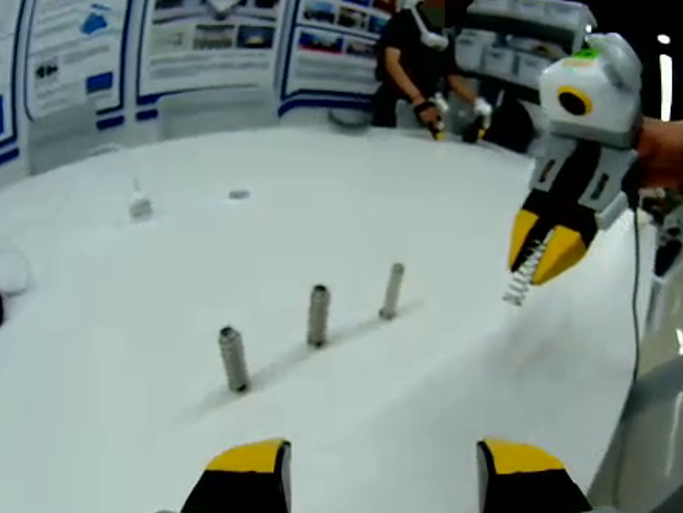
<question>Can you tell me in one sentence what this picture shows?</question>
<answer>A white table with small metal cylindrical parts standing on it, a hand-held gripper with yellow tips holding a spring on the right, and a person in front of posters in the background.</answer>
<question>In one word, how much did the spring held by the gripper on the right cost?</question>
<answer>Unknown</answer>
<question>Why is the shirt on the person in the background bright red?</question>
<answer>It isn't red; it's black.</answer>
<question>Distance of the spot at pixel (316,288) from the lens?</question>
<answer>24.9 centimetres</answer>
